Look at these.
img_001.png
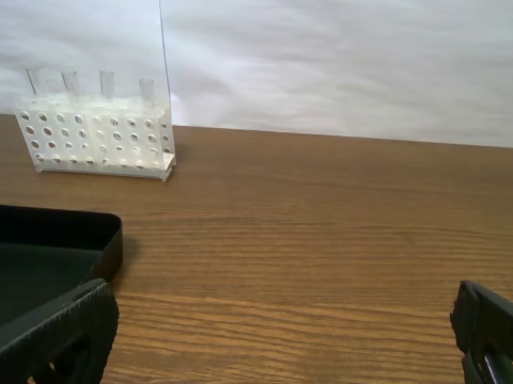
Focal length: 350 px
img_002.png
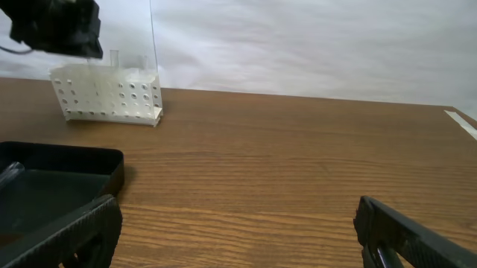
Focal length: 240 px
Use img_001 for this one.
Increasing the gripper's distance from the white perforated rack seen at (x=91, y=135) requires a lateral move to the right.
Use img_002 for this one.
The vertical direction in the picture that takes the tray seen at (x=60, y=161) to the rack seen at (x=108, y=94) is up.
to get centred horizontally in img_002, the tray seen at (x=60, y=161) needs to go right.
